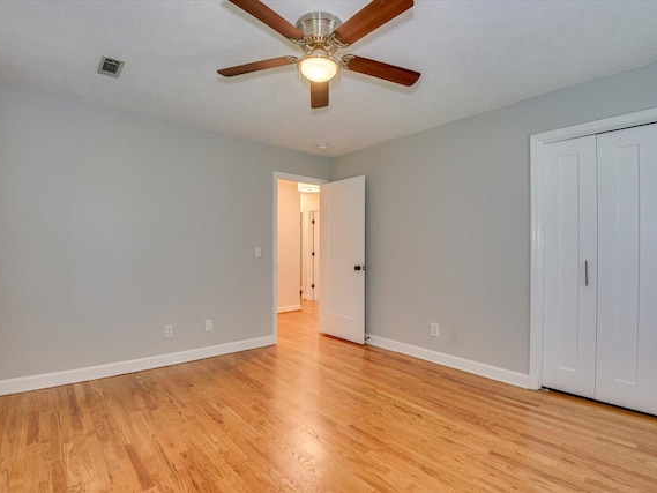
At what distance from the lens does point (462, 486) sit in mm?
1766

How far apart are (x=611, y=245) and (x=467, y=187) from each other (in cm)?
127

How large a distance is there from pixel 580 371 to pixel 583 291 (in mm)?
641

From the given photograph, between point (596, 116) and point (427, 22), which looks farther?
point (596, 116)

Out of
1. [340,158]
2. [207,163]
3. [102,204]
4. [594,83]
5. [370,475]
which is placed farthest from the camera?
[340,158]

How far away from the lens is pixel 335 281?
184 inches

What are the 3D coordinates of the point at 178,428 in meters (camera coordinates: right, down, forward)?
(-1.00, 1.22, 2.35)

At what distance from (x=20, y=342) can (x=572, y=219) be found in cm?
462

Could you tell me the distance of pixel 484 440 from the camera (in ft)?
7.15

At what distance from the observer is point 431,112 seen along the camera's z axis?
3.30m

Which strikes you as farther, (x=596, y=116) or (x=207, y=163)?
(x=207, y=163)

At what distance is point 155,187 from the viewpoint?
3.55m

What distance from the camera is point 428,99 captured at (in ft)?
9.89

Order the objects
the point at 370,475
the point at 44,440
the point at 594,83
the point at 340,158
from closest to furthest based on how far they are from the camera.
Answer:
the point at 370,475 → the point at 44,440 → the point at 594,83 → the point at 340,158

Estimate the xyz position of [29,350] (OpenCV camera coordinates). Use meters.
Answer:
(-2.48, 0.86, 2.94)

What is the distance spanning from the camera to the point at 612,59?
235 cm

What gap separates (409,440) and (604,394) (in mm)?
1676

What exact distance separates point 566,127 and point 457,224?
120 centimetres

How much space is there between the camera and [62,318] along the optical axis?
3.07 metres

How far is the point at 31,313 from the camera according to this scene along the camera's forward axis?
295cm

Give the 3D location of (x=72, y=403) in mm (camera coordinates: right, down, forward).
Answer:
(-1967, 1207, 2720)

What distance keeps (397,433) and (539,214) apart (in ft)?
6.97

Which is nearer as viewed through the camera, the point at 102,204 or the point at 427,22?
the point at 427,22
